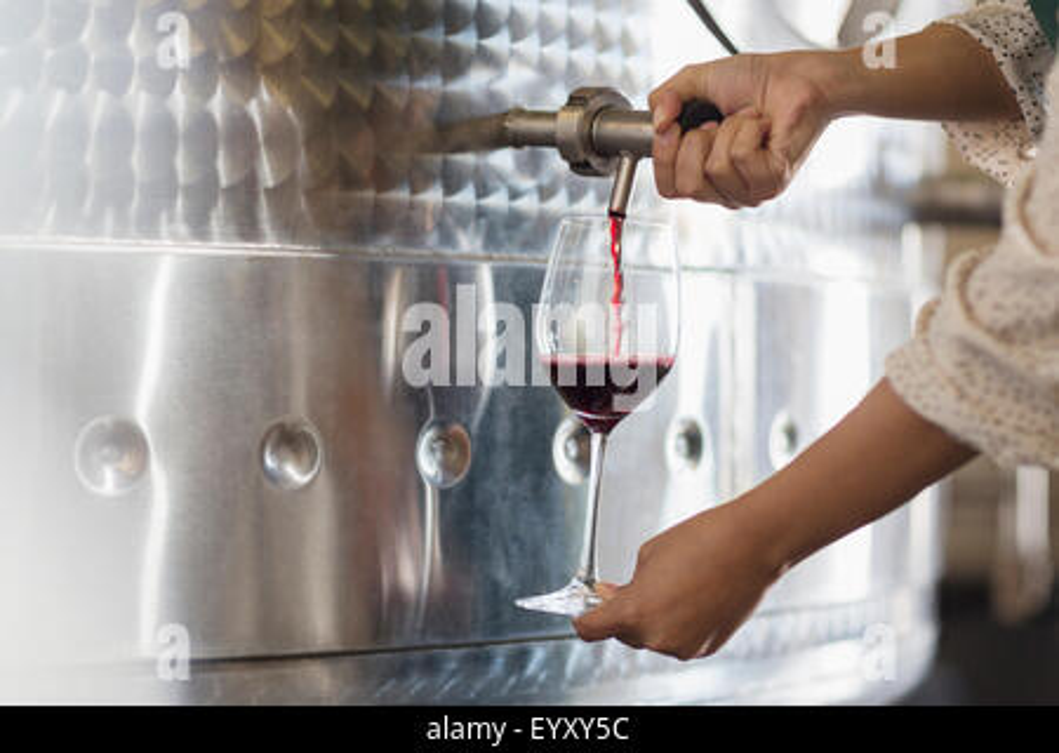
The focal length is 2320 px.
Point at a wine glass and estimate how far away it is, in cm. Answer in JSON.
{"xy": [605, 349], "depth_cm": 127.1}
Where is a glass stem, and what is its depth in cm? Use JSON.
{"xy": [594, 511], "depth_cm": 128.4}
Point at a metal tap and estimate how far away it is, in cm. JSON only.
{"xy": [580, 135], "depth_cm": 134.6}
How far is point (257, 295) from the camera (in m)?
1.284
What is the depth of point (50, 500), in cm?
124.1
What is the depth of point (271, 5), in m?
1.278
